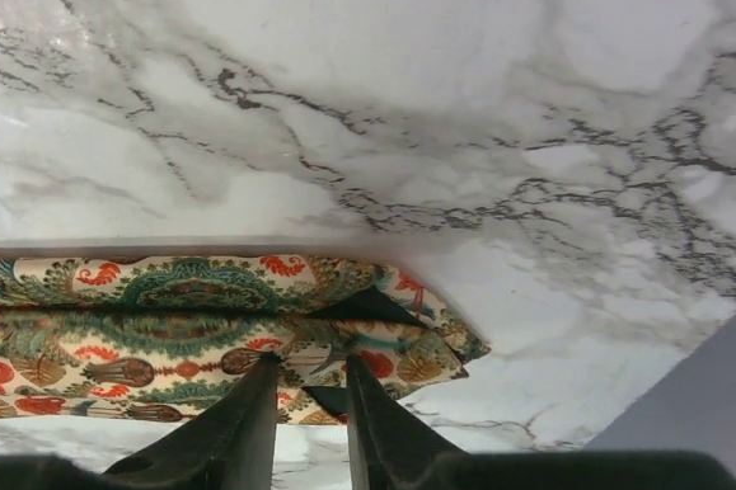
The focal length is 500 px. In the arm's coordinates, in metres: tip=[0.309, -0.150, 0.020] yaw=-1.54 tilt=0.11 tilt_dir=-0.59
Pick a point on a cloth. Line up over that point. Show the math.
Cloth: at (149, 339)
Going straight down, the gripper lands at: (312, 366)
Gap right in the picture ≈ -0.042 m
Gap up in the picture ≈ 0.019 m
Picture right, in the arm's axes = (cos(yaw), sin(yaw)) = (cos(-1.54), sin(-1.54)) = (0.031, -1.000)
Picture up, in the arm's axes = (-sin(yaw), cos(yaw)) = (1.000, 0.031)
Move = gap right × picture right + gap up × picture up = -0.042 × (0.031, -1.000) + 0.019 × (1.000, 0.031) = (0.018, 0.043) m
Target = tip + move = (0.309, -0.150) + (0.018, 0.043) = (0.327, -0.107) m
Length of the move = √(0.018² + 0.043²) = 0.047 m
Lined up before moving (within 0.02 m)? 0.047 ≥ 0.02, so no
